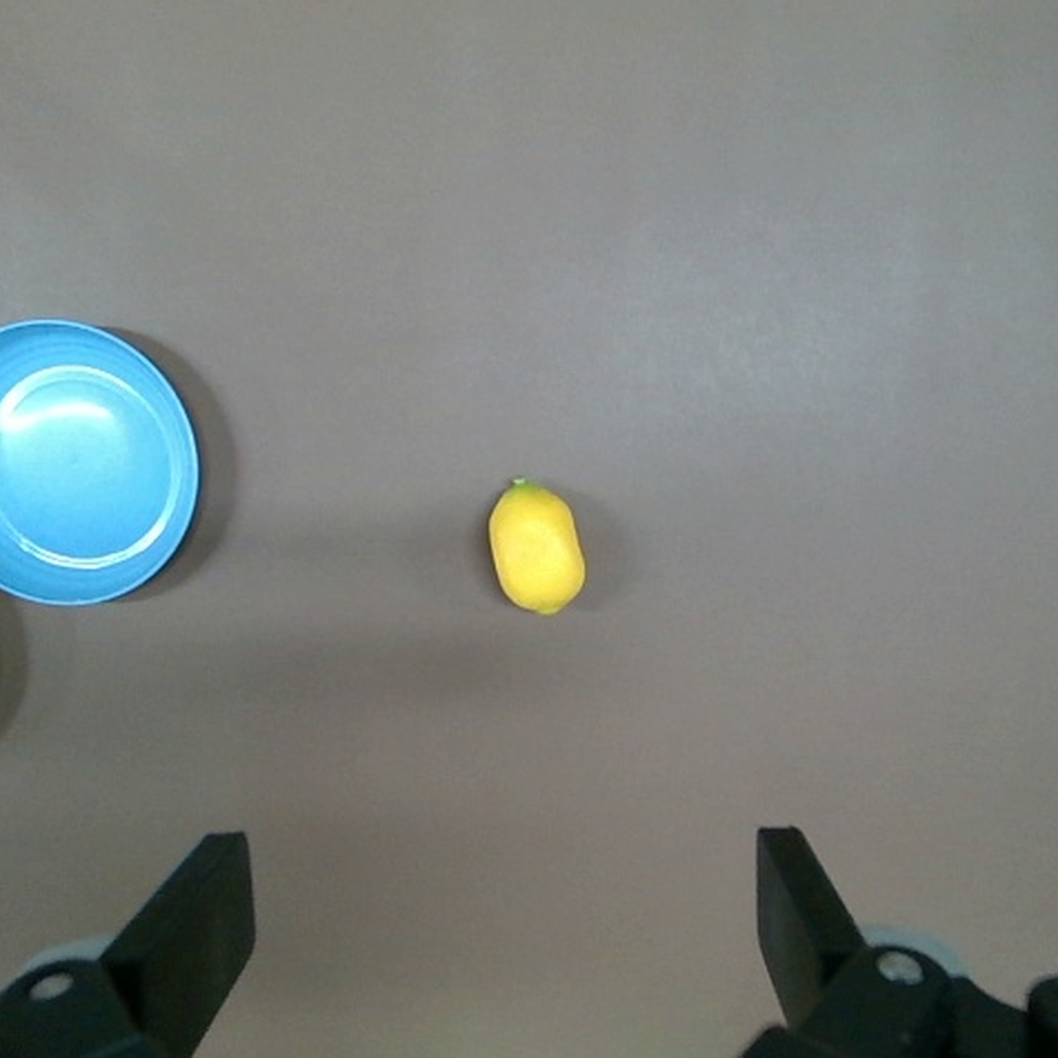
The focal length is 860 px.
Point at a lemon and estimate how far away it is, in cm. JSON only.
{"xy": [541, 567], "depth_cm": 54.9}
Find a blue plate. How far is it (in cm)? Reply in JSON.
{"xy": [56, 447], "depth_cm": 60.6}
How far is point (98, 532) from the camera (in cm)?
61.1
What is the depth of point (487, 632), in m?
0.62
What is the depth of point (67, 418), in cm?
60.4
